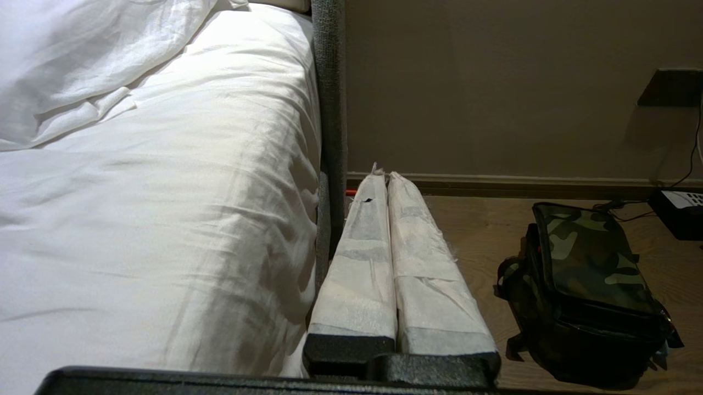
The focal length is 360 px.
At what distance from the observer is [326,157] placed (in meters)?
0.716

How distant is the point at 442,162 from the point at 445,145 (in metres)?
0.062

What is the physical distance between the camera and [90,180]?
0.270 metres

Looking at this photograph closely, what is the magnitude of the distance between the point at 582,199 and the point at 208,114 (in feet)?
3.722

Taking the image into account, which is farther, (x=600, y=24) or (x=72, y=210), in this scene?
(x=600, y=24)

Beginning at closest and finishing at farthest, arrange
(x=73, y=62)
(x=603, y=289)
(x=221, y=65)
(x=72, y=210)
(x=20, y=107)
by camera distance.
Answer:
(x=72, y=210) → (x=20, y=107) → (x=73, y=62) → (x=221, y=65) → (x=603, y=289)

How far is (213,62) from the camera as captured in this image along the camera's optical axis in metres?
0.441

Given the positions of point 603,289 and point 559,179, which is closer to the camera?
point 603,289

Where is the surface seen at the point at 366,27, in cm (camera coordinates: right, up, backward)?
(3.5, 39.2, -78.7)

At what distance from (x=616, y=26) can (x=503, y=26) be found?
9.49 inches

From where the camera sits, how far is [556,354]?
0.699 metres

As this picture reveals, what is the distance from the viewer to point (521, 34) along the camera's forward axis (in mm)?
783

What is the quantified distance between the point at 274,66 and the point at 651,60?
0.873m

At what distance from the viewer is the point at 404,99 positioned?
90.6 cm

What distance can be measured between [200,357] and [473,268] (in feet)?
2.711

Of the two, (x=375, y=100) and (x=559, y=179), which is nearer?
(x=375, y=100)

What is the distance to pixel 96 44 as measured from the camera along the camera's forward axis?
0.370 metres

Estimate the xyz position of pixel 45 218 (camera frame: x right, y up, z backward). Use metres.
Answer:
(-0.207, -0.009, -0.241)

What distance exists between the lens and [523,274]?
2.597ft

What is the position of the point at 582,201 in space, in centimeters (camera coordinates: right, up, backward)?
(71.5, 0.9, -109.0)

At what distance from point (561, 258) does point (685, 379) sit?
0.346m

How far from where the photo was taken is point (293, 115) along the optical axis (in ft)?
1.392

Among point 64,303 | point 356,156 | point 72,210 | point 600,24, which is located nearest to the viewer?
point 64,303
